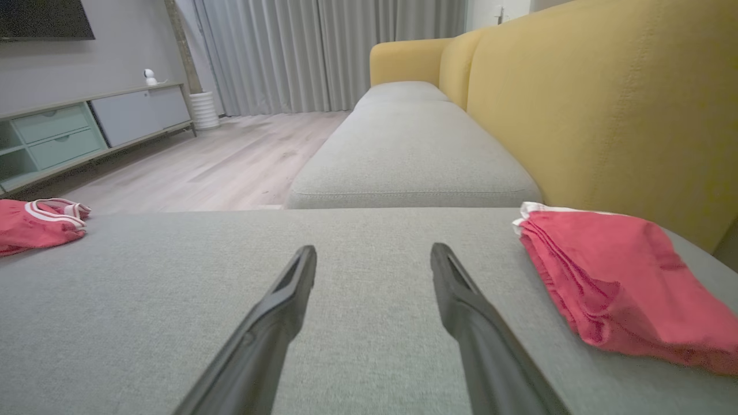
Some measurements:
1. From where the camera stands, is the spot at pixel <166, 187> or the spot at pixel <125, 59> closer?
spot at pixel <166, 187>
2. what's the real distance the spot at pixel <172, 347> to the spot at pixel <685, 292>
Give it in m.
0.43
3. What's the depth to the spot at pixel <398, 70> in m?
2.55
4. Give me the range from the camera to the spot at pixel <172, 347>. Give it in m.
0.23
5. Is the spot at pixel <153, 161> or the spot at pixel <627, 224> the nearer one?
spot at pixel <627, 224>
6. Give the depth of the spot at pixel <685, 292> relative to the camera. Give it in m.
0.22
7. Between the spot at pixel <166, 187> and the spot at pixel <125, 59>, what's the distance in m?
1.71
